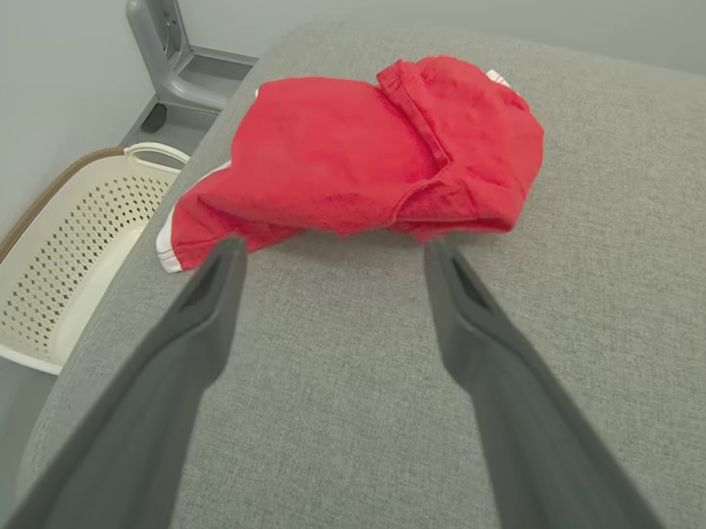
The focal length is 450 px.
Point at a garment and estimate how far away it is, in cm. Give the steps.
Position in the image: (406, 155)
Endpoints: (206, 175), (542, 135)
Apparent size = √((542 − 206)² + (175 − 135)²) = 338 px
Real size ≈ 21.0 cm
Depth = focal length × real size ÷ apparent size = 450 × 21.0 ÷ 338 = 28.0 cm
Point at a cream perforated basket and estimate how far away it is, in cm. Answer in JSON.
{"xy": [47, 274], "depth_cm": 60.2}
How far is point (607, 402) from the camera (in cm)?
22.9
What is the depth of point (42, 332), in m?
0.575
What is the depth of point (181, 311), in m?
0.079
